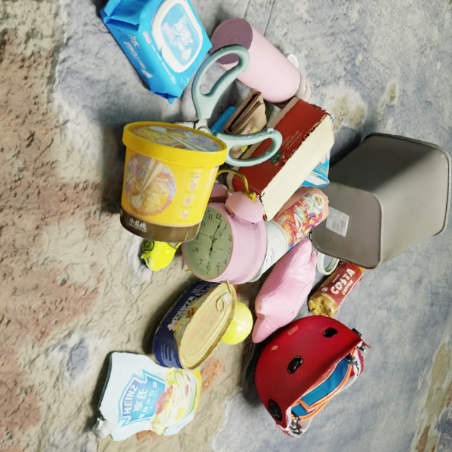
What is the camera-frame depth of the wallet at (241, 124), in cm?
93.9
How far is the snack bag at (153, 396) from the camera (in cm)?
89.8
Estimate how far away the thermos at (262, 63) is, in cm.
93.2
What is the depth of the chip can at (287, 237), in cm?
106.5
